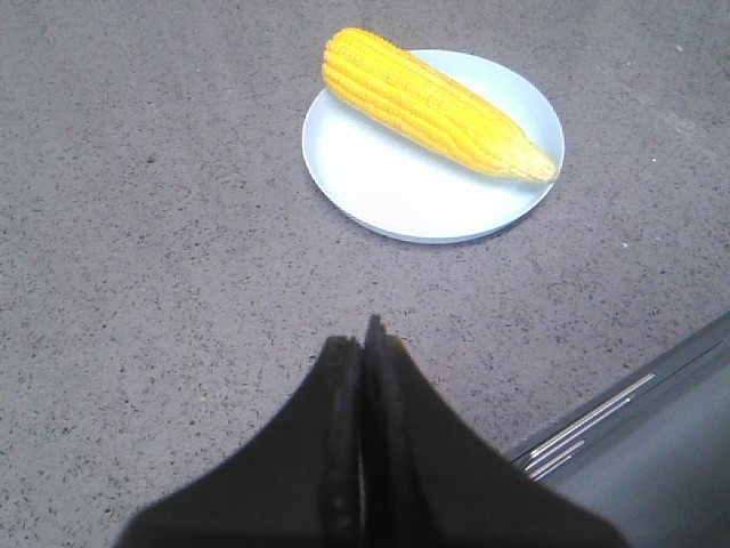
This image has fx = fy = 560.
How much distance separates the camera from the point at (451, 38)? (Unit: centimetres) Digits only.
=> 48.1
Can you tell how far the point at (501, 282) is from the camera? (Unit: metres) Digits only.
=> 0.345
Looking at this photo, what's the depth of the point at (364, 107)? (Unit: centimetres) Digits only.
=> 39.5
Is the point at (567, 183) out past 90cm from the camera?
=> Nope
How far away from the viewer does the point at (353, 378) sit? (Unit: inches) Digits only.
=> 4.0
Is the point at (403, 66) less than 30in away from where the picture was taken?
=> Yep
